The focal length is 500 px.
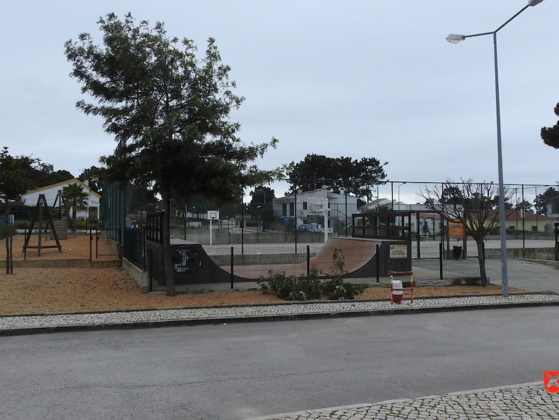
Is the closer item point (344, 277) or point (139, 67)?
point (139, 67)

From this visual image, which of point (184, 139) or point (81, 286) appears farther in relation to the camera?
point (81, 286)

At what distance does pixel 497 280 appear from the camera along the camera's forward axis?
18.5 meters

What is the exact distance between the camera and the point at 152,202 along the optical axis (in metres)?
13.8

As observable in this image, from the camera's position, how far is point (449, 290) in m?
15.5

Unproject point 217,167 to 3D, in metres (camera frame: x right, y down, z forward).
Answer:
(-1.50, -1.03, 12.11)

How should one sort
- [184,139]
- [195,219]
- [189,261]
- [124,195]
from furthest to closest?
[195,219], [124,195], [189,261], [184,139]

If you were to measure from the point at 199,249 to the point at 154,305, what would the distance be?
8.90 feet

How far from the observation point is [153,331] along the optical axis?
9280 mm

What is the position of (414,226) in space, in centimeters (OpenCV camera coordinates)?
(874, 109, 3274)

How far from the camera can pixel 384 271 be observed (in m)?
16.7

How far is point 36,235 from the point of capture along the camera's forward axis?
113ft

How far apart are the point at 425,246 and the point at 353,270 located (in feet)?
41.0

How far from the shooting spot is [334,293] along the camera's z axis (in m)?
13.4

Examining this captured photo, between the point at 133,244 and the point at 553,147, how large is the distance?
3519 cm

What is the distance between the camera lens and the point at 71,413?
484 cm

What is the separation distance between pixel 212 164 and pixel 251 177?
4.21 feet

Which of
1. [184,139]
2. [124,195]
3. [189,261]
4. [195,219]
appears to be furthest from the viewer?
[195,219]

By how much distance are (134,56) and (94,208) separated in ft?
224

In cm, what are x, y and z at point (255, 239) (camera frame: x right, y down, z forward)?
(-137, 167, 2856)

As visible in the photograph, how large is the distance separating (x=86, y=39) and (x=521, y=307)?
505 inches

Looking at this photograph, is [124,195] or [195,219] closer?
[124,195]

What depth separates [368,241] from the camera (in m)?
17.9
